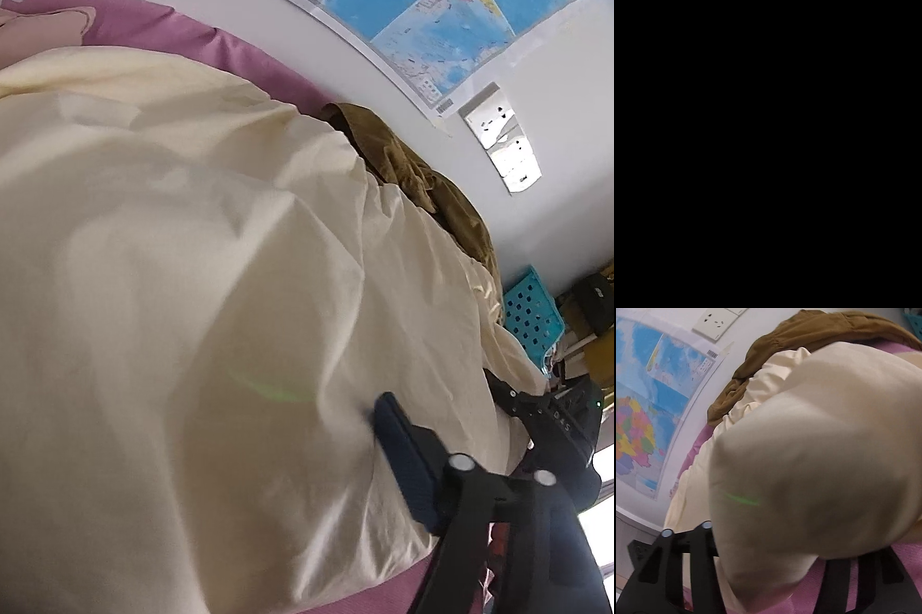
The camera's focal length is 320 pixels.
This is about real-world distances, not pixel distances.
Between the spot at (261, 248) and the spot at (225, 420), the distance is 5.8 centimetres.
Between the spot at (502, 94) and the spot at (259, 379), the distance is 50.2 centimetres.
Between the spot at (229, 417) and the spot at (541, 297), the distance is 87.3 centimetres.
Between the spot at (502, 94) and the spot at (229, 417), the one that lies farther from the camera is the spot at (502, 94).
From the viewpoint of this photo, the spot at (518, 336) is 70.5 centimetres away.
